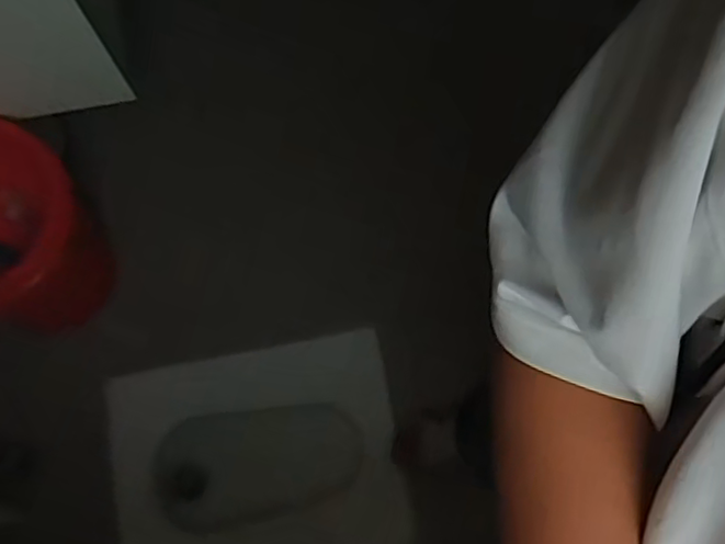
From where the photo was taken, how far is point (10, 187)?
133.8 cm

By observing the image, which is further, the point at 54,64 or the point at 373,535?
the point at 373,535

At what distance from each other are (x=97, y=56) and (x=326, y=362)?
743mm

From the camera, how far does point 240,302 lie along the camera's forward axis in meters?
1.53

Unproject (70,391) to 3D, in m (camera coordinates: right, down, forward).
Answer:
(-0.603, 0.247, 1.496)

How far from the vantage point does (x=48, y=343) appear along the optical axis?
147.0cm

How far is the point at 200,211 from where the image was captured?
145.0 centimetres

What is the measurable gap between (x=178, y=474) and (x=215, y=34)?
88.8cm

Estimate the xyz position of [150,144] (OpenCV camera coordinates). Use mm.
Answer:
(-395, -238, 1367)

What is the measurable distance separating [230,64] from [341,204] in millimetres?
341

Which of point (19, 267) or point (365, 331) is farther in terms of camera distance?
point (365, 331)

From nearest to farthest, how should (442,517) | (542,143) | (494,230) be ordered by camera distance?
1. (542,143)
2. (494,230)
3. (442,517)

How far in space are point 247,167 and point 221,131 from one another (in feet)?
0.28

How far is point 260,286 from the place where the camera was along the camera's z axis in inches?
60.03

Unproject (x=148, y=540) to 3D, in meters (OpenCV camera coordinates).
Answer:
(-0.436, 0.548, 1.456)

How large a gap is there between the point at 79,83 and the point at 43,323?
479mm

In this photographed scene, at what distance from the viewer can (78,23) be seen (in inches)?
47.92

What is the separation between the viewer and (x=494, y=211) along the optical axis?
34.0cm

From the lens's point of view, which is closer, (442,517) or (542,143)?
(542,143)

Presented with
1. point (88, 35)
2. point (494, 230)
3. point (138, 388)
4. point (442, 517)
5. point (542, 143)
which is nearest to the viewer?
point (542, 143)

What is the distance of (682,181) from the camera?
0.707 ft

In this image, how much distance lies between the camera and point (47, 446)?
57.33 inches

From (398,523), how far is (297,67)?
0.91 metres
